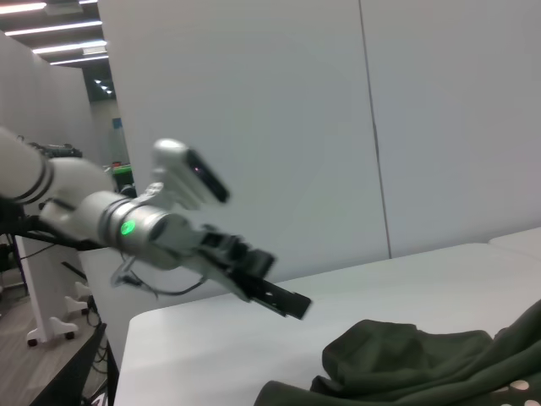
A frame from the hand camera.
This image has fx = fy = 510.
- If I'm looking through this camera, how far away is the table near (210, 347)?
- 0.64 m
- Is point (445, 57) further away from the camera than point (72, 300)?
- no
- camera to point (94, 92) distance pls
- 4.99 m
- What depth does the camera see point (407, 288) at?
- 0.73 m
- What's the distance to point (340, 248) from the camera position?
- 0.90 m
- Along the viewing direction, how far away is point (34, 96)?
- 3.75 m
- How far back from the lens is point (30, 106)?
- 3.63 m
